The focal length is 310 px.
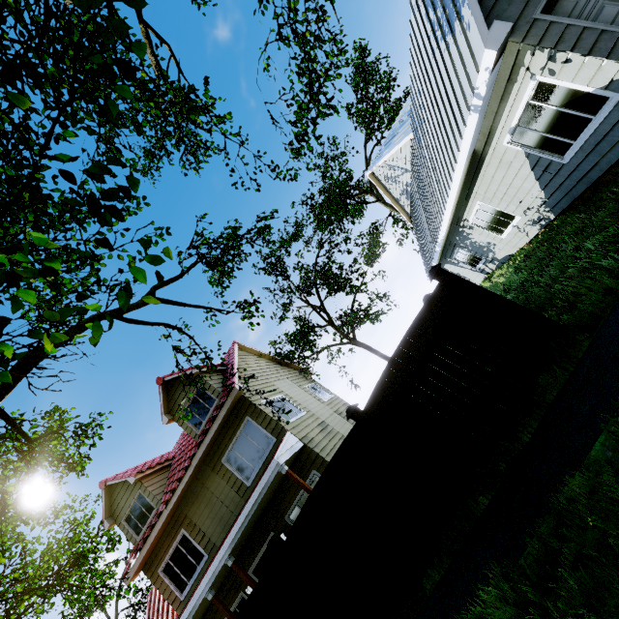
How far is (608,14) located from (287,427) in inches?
476

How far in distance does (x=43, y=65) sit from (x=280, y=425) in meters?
10.6

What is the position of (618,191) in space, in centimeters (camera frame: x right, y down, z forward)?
(564, -214, 564)

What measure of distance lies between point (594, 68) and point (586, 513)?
6420 millimetres

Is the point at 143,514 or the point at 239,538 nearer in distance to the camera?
the point at 239,538

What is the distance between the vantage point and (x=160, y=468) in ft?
44.3

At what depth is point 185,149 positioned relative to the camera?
35.6ft

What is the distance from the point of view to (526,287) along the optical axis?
781cm

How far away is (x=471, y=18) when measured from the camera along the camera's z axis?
17.2ft

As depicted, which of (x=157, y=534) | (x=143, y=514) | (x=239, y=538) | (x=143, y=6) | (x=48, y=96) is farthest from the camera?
(x=143, y=514)

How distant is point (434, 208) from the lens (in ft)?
41.3

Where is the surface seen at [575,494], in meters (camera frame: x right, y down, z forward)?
(2.36, 1.64, 2.74)

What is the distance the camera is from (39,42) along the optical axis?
1.97 metres

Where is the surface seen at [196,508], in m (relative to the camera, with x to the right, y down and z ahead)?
(-4.22, 7.44, 11.58)

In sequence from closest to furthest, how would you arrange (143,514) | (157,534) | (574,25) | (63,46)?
(574,25), (63,46), (157,534), (143,514)

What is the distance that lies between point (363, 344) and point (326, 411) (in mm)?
8731

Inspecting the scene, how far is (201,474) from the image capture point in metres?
11.7

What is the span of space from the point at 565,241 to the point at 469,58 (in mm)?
4347

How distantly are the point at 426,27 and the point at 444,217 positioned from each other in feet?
18.4

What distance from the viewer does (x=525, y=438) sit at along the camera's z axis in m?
4.20

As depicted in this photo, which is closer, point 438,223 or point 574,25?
point 574,25

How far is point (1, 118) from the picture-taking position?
5.83 m

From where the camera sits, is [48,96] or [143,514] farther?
[143,514]
